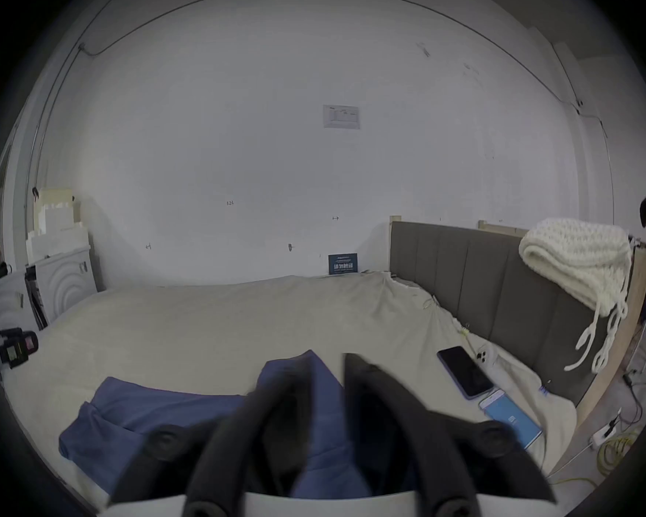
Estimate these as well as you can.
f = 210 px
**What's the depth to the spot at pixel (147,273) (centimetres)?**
110.8 centimetres.

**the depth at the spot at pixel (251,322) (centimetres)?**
66.4 centimetres.

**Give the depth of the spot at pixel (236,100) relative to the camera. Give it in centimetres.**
97.3 centimetres.

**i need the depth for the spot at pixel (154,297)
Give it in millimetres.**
882 millimetres.

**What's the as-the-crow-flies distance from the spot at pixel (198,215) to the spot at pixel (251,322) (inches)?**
31.9 inches.

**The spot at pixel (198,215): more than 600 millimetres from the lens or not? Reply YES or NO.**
YES.

